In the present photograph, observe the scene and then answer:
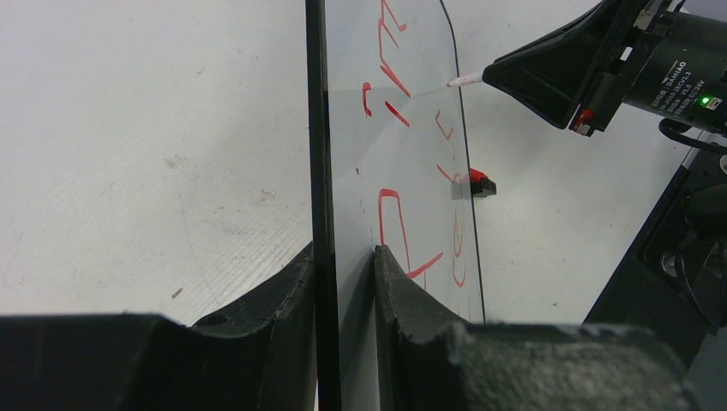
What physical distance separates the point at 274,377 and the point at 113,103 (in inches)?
16.06

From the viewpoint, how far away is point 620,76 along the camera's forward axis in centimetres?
22.4

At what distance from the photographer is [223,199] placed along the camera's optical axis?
37.1 cm

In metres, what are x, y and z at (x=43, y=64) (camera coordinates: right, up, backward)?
(-0.320, 0.147, -0.369)

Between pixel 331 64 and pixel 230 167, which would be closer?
pixel 331 64

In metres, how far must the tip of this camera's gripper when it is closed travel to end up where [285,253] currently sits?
0.234

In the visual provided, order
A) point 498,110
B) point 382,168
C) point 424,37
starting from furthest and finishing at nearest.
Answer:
point 498,110 → point 424,37 → point 382,168

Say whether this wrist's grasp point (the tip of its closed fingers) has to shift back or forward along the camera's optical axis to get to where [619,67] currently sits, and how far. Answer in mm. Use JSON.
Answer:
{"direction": "forward", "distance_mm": 78}

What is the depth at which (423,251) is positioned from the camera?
0.207m

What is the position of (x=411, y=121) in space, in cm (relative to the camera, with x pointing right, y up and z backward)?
(2.9, 5.1, -21.4)

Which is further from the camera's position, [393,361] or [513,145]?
[513,145]

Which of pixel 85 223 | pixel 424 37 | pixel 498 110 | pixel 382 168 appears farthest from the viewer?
pixel 498 110

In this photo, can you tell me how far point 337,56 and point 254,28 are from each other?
1.073ft

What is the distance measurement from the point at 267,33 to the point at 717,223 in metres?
0.549

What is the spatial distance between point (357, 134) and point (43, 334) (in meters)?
0.121

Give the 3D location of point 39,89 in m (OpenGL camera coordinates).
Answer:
(-0.320, 0.120, -0.364)

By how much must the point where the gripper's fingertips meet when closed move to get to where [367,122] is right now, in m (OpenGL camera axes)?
(0.008, 0.053, -0.005)

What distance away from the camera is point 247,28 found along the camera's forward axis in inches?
16.05

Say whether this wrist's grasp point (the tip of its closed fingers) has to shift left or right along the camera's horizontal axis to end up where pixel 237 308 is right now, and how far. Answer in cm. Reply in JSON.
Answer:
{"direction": "left", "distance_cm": 2.3}

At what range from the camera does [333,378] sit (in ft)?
0.360

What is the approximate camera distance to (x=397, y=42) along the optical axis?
0.210 m

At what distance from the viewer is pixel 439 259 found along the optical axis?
0.237m

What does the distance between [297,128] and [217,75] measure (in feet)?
0.337

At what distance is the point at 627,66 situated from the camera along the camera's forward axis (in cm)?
21.8

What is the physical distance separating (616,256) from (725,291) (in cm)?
14.4

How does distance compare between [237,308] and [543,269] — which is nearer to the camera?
[237,308]

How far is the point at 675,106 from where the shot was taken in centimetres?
22.2
